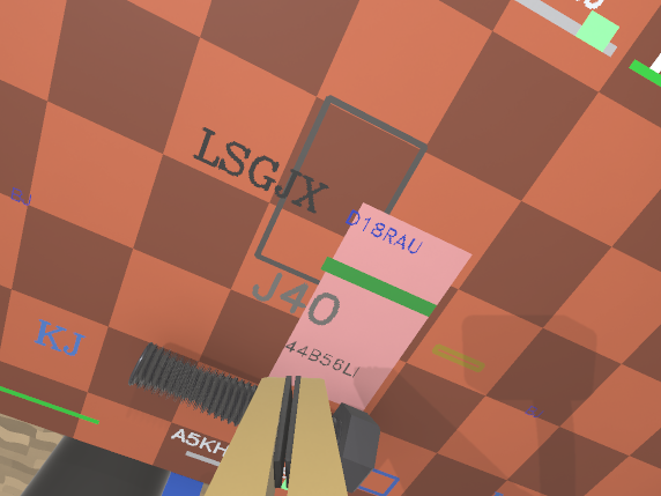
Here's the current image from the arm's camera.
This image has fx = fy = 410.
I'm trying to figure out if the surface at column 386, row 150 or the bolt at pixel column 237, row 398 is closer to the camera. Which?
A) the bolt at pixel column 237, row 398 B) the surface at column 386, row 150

B) the surface at column 386, row 150

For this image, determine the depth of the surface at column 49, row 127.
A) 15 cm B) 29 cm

A) 15 cm

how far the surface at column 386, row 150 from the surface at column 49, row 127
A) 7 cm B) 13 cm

B) 13 cm

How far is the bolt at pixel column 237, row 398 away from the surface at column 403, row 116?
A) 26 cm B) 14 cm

B) 14 cm

